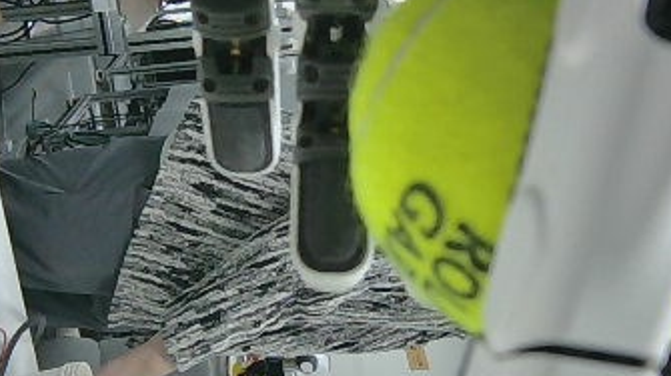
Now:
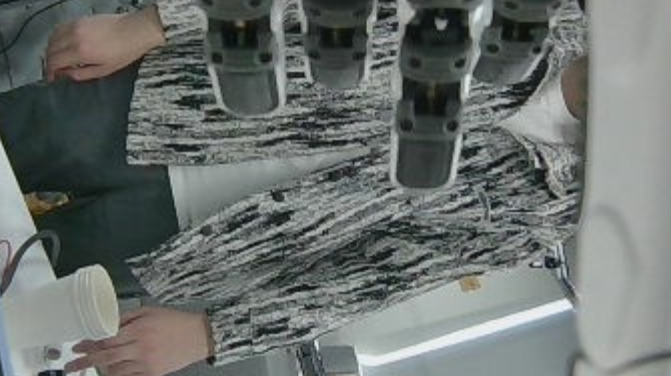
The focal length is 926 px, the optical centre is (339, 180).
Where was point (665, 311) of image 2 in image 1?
moved
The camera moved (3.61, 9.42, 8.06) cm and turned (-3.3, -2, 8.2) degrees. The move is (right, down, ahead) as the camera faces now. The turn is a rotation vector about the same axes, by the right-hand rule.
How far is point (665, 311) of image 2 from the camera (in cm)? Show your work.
In image 1: it moved, so can't triangulate
Estimated depth ≈ 8.7 cm
